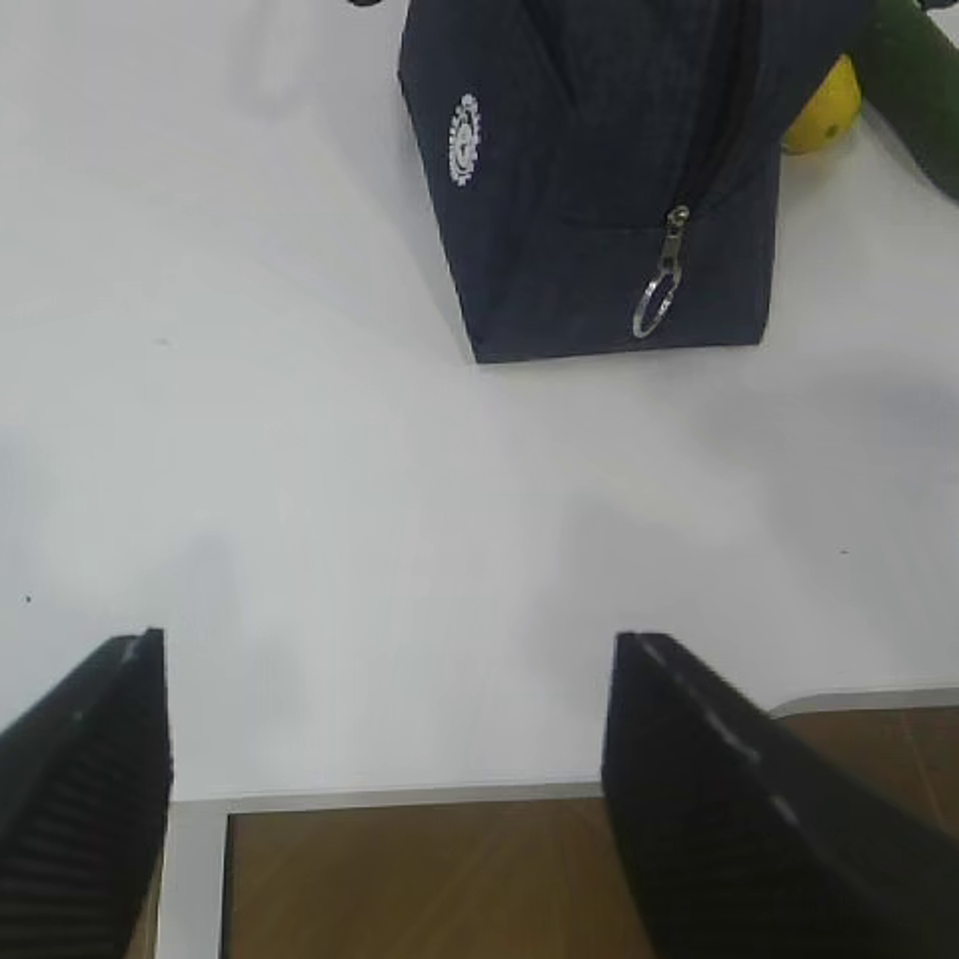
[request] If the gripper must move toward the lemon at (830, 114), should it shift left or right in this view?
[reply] Right
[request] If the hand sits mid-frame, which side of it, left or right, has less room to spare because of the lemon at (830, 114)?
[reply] Right
